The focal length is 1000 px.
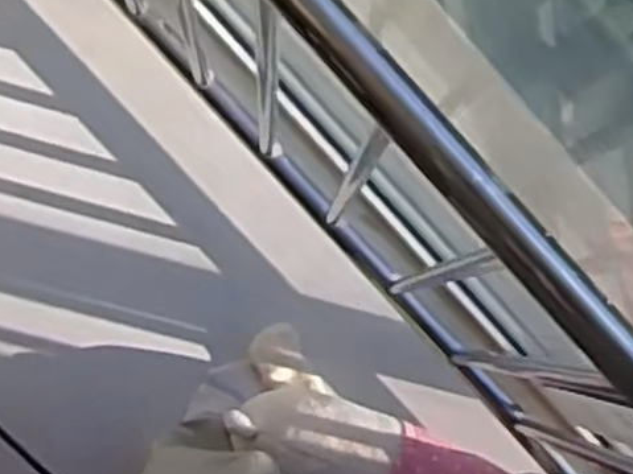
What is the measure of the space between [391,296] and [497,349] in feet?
0.610

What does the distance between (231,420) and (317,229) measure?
0.296 meters

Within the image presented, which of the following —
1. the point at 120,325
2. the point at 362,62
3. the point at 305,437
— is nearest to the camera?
the point at 362,62

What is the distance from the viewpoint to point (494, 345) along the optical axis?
4.656 feet

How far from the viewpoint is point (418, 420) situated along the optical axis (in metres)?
1.435

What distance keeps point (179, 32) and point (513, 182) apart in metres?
0.533

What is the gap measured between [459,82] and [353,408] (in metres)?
0.511

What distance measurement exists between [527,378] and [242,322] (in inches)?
16.77

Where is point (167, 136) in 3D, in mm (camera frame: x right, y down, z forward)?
(-210, -141, 1435)

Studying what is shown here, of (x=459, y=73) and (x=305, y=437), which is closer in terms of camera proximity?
(x=305, y=437)

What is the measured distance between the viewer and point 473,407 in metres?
1.429

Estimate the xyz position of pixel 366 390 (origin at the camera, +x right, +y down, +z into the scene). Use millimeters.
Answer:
(76, 229, 1472)

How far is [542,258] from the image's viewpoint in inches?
26.35

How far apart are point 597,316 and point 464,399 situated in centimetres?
79.5

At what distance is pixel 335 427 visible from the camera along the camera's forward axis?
132.5cm

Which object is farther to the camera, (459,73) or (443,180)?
(459,73)

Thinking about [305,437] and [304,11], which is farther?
[305,437]

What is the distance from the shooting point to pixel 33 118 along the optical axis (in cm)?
142.4

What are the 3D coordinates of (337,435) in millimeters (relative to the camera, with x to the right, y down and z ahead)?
(29, 265, 1320)

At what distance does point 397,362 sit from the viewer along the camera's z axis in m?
1.474

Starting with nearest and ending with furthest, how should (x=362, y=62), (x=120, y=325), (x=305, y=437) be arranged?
(x=362, y=62) → (x=305, y=437) → (x=120, y=325)

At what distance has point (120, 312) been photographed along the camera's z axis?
1.462 m

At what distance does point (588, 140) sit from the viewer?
1.462m
